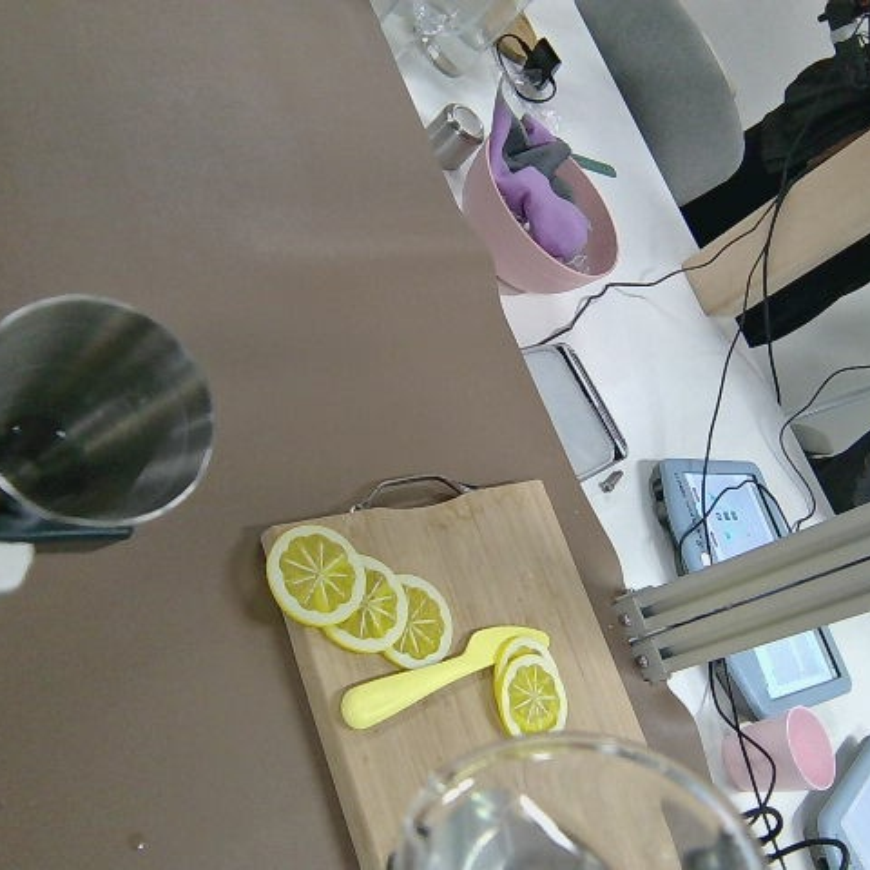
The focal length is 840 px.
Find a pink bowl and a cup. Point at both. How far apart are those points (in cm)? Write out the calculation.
Pink bowl: pixel (524, 263), depth ≈ 85.8 cm
Cup: pixel (794, 734), depth ≈ 79.1 cm
Offset in the image plane ≈ 52.3 cm
Depth offset = 85.8 - 79.1 = 6.7 cm
Total distance = √(offset in the image plane² + depth offset²) = √(52.3² + 6.7²) = 52.7 cm
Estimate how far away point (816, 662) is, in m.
0.960
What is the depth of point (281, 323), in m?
0.567
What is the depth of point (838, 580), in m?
0.533
